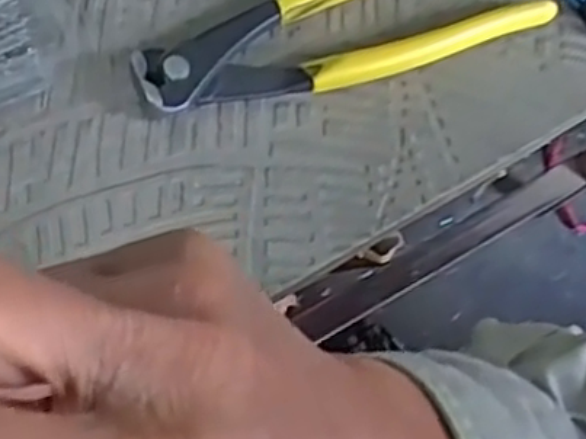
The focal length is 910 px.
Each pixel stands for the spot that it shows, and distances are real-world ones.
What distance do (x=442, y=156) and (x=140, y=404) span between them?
234 millimetres

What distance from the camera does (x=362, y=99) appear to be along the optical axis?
1.177 feet

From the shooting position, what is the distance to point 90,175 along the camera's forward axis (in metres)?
0.325

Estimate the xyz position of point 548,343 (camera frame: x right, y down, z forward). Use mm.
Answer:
(77, 38, 288)

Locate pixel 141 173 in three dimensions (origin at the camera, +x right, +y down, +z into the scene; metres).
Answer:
(-0.055, -0.017, 0.330)

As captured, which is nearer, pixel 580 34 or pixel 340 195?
pixel 340 195

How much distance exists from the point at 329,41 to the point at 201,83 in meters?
0.062

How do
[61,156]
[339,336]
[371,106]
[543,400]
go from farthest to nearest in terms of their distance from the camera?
[339,336]
[371,106]
[61,156]
[543,400]

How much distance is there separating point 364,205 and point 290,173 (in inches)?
1.18

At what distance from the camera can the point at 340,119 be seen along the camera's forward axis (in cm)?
35.5

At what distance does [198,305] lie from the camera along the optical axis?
0.160 meters

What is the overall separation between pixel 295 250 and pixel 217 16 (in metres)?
0.100

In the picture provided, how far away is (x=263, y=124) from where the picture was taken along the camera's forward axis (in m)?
0.347

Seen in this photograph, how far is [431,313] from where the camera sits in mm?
1153

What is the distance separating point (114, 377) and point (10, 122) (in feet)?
0.677

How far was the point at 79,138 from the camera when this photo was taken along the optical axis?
330 millimetres

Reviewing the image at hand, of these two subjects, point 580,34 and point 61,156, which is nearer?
point 61,156

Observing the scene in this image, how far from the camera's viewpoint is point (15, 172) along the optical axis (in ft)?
1.051

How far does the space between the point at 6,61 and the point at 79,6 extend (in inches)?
1.48

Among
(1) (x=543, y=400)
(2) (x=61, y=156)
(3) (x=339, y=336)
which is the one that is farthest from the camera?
(3) (x=339, y=336)

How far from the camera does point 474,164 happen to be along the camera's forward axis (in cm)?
35.8

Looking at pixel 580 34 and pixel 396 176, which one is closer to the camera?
pixel 396 176

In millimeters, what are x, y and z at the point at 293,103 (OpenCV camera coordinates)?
(0, -44, 351)
